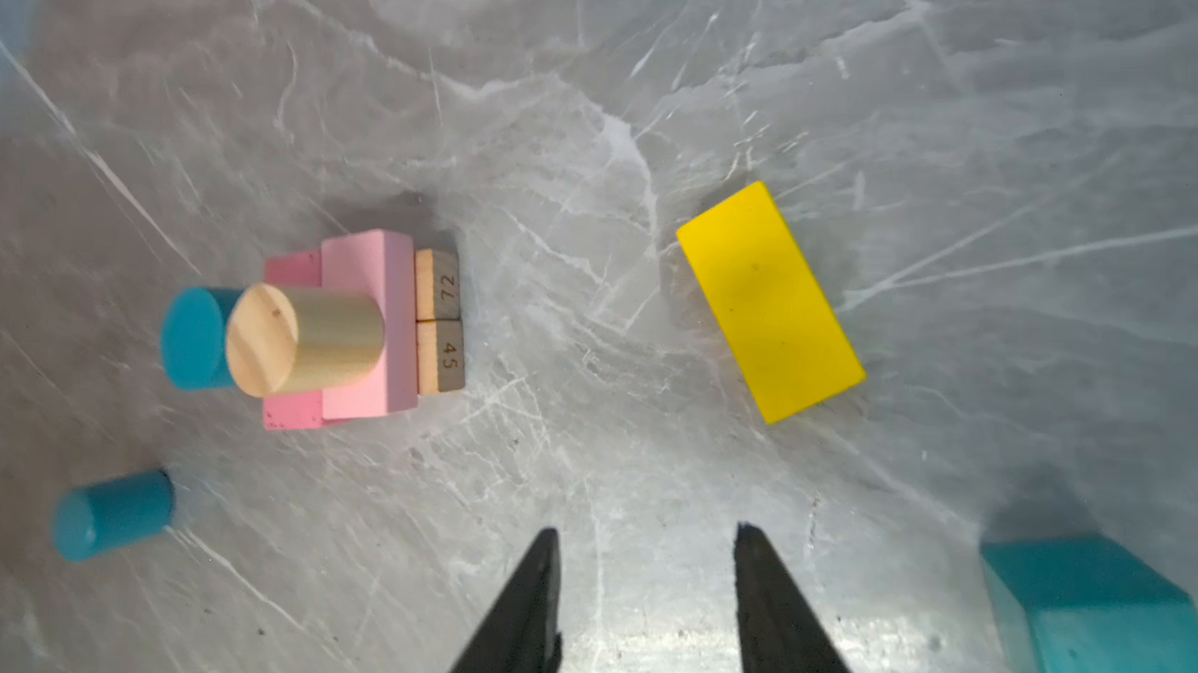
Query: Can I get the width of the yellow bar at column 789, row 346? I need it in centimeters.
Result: 3.0 cm
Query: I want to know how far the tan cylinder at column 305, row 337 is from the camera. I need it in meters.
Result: 0.135 m
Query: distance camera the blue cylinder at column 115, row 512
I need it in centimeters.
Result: 21.4 cm
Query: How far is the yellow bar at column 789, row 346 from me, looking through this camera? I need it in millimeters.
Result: 136 mm
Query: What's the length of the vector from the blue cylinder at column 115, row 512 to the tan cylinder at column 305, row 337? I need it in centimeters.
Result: 18.2 cm
